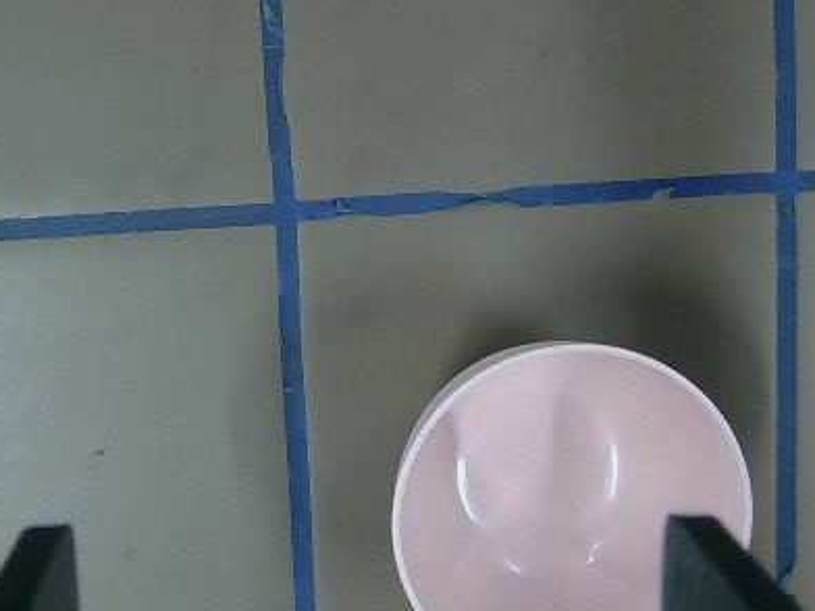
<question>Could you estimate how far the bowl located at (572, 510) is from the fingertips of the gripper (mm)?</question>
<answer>Around 336mm, I'd say.</answer>
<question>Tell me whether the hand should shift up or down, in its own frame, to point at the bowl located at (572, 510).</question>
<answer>Shift down.</answer>
